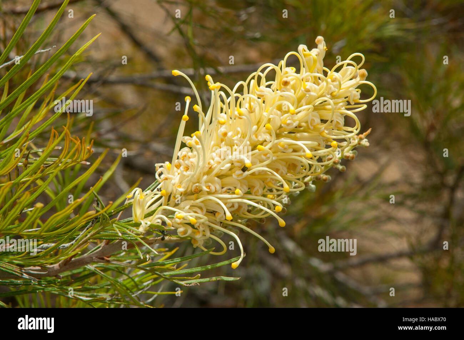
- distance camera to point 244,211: 248 mm.
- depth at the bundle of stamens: 248 mm.
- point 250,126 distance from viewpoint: 241 mm.
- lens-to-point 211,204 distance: 244 mm.
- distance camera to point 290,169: 252 mm.
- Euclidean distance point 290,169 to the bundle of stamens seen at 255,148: 20 mm.
